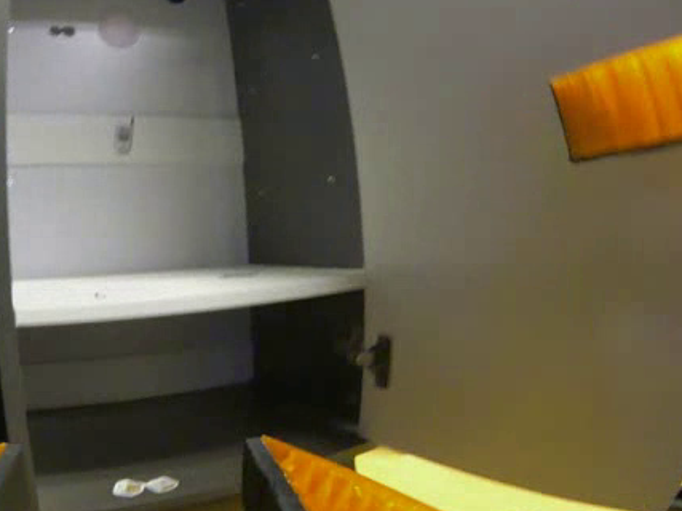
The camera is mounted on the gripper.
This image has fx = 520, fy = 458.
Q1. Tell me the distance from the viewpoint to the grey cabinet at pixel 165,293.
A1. Relative to the camera, the grey cabinet at pixel 165,293 sits at a depth of 16.4 inches.

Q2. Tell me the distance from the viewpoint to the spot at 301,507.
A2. Relative to the camera, the spot at 301,507 sits at a depth of 4.5 inches.

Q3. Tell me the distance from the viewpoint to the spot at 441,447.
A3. Relative to the camera, the spot at 441,447 sits at a depth of 18.5 inches.

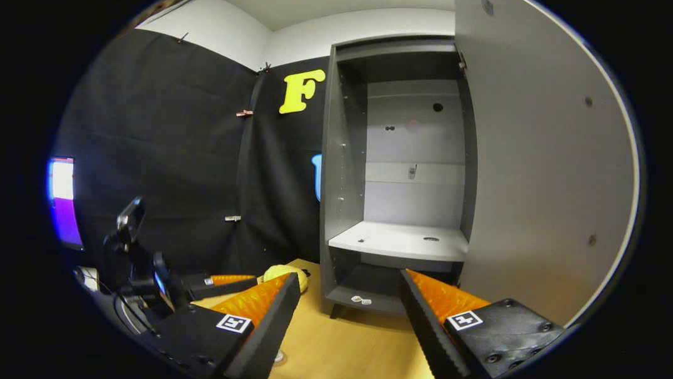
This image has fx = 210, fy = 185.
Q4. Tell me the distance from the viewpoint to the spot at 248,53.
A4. Relative to the camera, the spot at 248,53 sits at a depth of 41.1 inches.

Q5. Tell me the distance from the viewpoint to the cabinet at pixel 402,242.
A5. Relative to the camera, the cabinet at pixel 402,242 sits at a depth of 18.2 inches.

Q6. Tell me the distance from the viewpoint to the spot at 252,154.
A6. Relative to the camera, the spot at 252,154 sits at a depth of 42.9 inches.

